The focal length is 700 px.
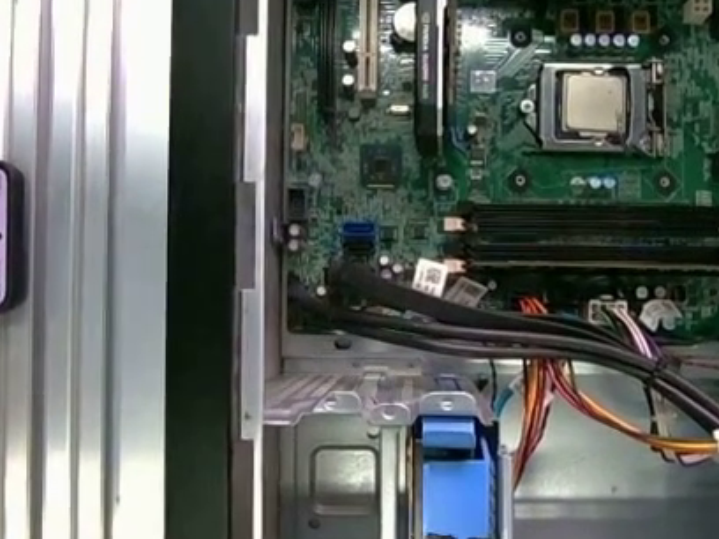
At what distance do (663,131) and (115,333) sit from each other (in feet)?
1.005

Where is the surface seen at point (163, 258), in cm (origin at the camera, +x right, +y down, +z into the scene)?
(-10.4, -0.6, 38.5)

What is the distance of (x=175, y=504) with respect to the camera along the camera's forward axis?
0.660ft

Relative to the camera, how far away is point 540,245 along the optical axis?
0.341 m

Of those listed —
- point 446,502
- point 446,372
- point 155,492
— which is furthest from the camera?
point 155,492

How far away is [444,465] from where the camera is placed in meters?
0.212

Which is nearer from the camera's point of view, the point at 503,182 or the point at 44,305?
the point at 503,182

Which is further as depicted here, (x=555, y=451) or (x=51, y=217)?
(x=51, y=217)

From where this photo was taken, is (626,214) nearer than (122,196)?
Yes

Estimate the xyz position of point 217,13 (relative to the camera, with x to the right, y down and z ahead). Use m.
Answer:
(-0.041, -0.075, 0.209)

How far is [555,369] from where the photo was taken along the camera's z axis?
291 mm

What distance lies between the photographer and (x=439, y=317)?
28.4 cm

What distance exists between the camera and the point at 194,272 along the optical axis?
20.5 cm

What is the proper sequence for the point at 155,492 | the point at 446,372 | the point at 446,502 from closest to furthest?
the point at 446,502 → the point at 446,372 → the point at 155,492

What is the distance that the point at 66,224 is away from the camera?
38.9 cm

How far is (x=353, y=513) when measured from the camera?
0.364 m

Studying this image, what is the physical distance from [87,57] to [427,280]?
0.778 ft

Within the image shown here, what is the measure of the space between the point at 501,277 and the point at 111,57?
0.241m

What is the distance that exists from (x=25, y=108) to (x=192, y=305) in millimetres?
250

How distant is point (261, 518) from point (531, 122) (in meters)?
0.235

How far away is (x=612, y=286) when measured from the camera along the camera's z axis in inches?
13.17

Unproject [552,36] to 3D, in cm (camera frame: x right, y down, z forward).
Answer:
(10.0, -12.1, 35.5)

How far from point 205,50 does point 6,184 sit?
0.722 ft
